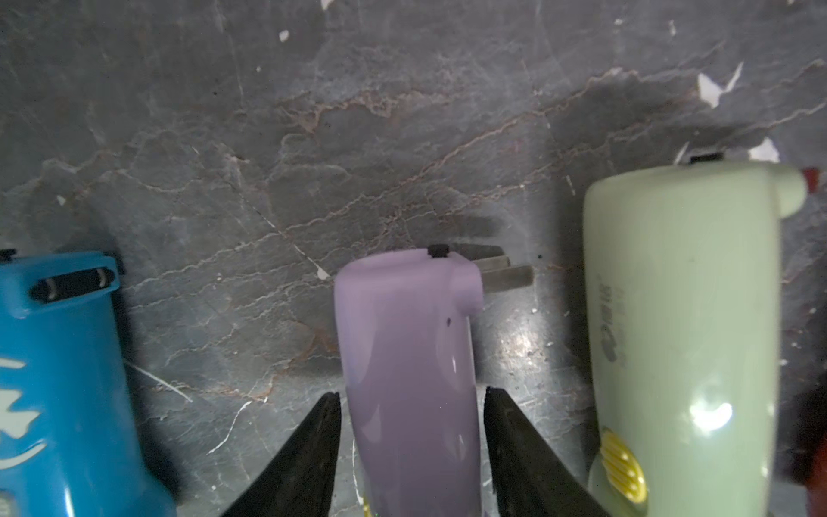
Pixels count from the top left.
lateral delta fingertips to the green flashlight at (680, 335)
Probably 0.058 m right.
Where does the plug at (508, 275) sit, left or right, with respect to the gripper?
That's right.
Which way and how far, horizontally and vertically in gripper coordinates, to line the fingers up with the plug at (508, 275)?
You'd move 0.031 m right and 0.037 m up.
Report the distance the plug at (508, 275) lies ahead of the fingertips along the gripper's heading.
Around 0.019 m forward.
